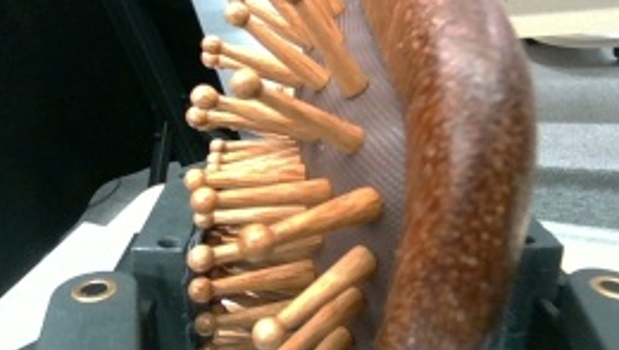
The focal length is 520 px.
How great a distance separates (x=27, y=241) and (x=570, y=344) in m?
1.532

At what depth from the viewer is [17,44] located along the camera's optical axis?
1247 millimetres

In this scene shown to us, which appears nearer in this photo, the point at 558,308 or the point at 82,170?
the point at 558,308

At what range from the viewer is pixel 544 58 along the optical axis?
179.5 centimetres

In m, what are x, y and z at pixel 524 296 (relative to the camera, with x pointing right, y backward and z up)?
(0.033, -0.081, -0.018)

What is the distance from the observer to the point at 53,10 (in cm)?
129.7

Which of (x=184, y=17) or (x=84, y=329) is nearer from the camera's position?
(x=84, y=329)

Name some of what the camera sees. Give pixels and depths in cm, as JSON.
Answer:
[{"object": "hairbrush", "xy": [448, 155], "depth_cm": 5.7}]

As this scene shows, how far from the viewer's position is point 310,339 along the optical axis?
2.92 inches

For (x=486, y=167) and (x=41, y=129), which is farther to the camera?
(x=41, y=129)

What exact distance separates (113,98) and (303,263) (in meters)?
1.540

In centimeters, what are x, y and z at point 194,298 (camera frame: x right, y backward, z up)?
(-1.8, -8.0, -1.9)

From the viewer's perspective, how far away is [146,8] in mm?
1345

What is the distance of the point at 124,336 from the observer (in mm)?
64

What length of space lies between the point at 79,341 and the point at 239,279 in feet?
0.084

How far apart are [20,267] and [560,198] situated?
141.1cm

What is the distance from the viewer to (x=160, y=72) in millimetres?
1410

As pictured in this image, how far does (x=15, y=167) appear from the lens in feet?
4.265
